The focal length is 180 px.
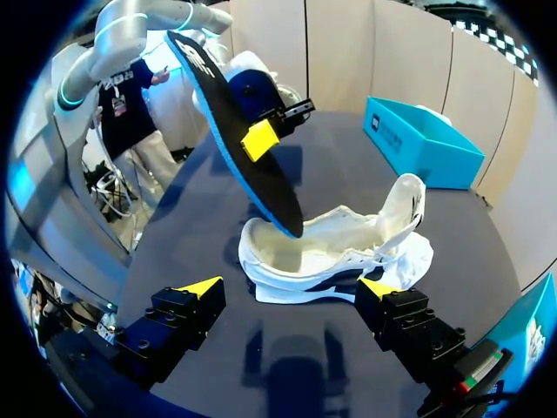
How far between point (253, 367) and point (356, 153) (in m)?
0.557

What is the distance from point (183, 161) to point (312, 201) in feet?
7.546

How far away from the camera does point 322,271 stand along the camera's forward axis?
0.583 feet

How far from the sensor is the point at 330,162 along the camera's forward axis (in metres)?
0.469

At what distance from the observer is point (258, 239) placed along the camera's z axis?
0.213 m

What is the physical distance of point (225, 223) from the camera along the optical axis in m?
0.342

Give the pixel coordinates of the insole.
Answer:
(231, 131)

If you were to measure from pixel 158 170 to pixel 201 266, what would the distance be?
1.061m

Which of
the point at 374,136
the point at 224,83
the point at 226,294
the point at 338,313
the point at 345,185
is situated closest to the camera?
the point at 224,83

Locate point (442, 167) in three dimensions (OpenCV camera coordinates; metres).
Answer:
(0.388, -0.120, 0.339)

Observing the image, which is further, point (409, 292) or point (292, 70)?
point (292, 70)

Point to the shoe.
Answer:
(339, 253)

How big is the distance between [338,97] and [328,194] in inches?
59.71

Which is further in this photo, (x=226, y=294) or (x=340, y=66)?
(x=340, y=66)

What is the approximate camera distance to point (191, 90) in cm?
144.6

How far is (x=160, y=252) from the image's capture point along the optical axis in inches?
11.71

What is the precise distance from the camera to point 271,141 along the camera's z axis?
0.521 ft

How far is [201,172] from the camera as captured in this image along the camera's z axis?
46.9cm

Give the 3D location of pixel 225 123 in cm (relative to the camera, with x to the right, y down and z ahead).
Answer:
(-5.0, -7.0, 12.2)
